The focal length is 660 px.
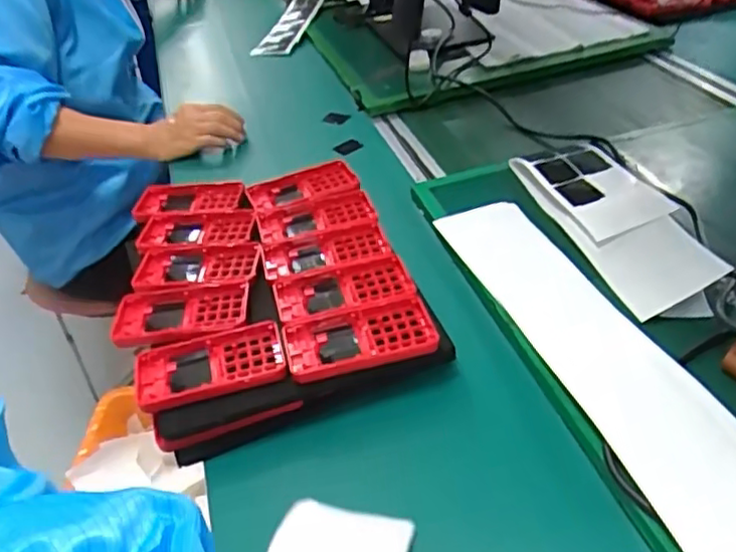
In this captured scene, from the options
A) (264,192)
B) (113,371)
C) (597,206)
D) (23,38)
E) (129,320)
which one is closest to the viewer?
(129,320)

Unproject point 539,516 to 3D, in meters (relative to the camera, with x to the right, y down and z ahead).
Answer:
(0.142, 0.199, 0.545)

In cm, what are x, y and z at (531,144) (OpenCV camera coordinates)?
(22.5, -18.2, 92.1)

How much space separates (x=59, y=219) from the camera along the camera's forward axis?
42.58 inches

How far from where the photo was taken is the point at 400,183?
823mm

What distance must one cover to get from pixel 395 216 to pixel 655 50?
589 mm

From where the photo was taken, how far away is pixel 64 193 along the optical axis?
1.070 meters

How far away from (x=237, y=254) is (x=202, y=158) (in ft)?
1.156

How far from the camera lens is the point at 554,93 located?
105.8cm

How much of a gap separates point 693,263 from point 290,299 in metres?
0.389

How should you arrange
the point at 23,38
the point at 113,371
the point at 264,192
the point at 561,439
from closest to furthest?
1. the point at 561,439
2. the point at 264,192
3. the point at 23,38
4. the point at 113,371

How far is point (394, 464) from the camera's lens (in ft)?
1.775

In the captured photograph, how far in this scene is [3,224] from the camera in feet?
3.612

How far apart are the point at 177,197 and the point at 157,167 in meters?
0.250

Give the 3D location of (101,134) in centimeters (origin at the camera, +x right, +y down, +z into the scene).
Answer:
(-42.0, -22.3, 102.2)

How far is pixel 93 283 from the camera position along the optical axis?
46.26 inches

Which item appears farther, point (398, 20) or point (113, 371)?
point (113, 371)

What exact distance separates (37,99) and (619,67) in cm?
87.5

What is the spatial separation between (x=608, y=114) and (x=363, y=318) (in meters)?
0.717

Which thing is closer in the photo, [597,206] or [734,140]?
[597,206]

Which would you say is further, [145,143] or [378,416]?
[145,143]

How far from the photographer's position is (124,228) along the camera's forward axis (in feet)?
3.551

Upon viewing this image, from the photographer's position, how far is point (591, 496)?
1.775 ft
